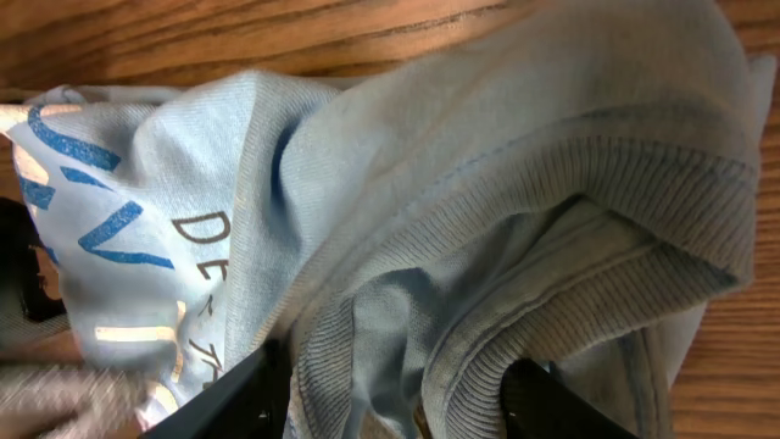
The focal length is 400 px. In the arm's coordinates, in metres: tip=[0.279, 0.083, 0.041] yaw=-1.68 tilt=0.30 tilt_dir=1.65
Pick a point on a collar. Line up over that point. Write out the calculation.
Collar: pixel (573, 281)
Spot straight below the gripper: (404, 316)
Error right in the picture ≈ 0.037 m
Error up in the picture ≈ 0.027 m
Picture right, in the arm's axes = (cos(yaw), sin(yaw)) = (cos(-1.68), sin(-1.68)) = (-0.109, -0.994)
Picture up, in the arm's axes = (-sin(yaw), cos(yaw)) = (0.994, -0.109)
Move = error right × picture right + error up × picture up = 0.037 × (-0.109, -0.994) + 0.027 × (0.994, -0.109) = (0.023, -0.040) m
Target = tip + move = (0.279, 0.083) + (0.023, -0.040) = (0.302, 0.043) m
Length of the move = √(0.023² + (-0.040)²) = 0.046 m
Lined up to begin with (within 0.02 m)? 0.046 ≥ 0.02, so no
